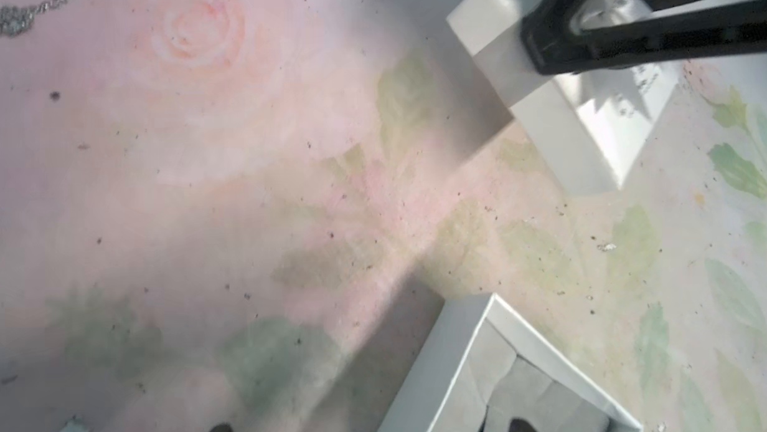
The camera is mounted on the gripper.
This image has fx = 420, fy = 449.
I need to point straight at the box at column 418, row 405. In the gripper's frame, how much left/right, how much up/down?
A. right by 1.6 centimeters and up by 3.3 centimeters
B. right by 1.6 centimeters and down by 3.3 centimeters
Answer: B
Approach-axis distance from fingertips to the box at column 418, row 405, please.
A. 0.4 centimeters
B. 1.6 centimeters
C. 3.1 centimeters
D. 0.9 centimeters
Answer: C
